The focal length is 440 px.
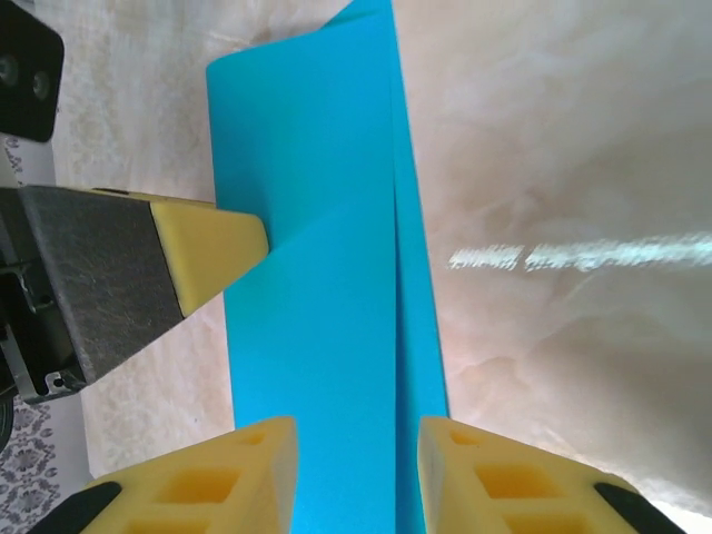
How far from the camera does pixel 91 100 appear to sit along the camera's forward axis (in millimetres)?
416

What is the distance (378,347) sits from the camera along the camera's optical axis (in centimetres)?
14.8

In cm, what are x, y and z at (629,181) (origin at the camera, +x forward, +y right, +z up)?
(9.3, 5.8, 1.9)

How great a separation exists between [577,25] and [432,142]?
4.6 cm

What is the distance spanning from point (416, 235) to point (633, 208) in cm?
5.9

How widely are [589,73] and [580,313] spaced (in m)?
0.054

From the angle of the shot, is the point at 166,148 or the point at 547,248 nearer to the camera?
the point at 547,248

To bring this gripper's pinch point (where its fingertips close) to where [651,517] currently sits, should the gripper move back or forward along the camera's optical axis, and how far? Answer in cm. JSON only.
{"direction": "back", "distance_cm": 3.8}

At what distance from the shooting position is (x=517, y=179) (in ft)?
0.366

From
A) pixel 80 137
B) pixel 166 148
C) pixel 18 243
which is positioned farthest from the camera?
pixel 80 137

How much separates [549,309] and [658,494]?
0.148ft

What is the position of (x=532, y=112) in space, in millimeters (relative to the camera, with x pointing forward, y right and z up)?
(107, 43, 39)

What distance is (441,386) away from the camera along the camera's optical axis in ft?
0.441

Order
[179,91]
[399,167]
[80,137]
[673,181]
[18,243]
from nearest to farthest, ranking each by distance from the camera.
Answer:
[673,181] < [18,243] < [399,167] < [179,91] < [80,137]

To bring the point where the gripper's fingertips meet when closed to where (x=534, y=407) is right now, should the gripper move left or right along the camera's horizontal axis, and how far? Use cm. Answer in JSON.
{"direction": "right", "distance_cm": 4.6}

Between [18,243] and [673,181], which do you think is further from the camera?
[18,243]

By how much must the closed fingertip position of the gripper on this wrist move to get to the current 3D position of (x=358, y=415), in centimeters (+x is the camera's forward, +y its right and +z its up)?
(6.4, 0.0, -1.6)

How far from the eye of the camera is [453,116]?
0.406ft

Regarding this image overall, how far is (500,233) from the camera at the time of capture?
116mm

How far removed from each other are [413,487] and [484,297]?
7.2 cm

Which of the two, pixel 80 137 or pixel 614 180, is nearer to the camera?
pixel 614 180

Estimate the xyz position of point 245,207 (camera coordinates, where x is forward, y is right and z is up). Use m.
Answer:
(0.175, -0.045, 0.026)

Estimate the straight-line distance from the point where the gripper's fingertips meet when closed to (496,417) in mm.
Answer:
48

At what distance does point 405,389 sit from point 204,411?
0.182 metres

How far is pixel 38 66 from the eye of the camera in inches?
5.48

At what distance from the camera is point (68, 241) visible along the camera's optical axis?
4.17 inches

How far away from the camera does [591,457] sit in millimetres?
103
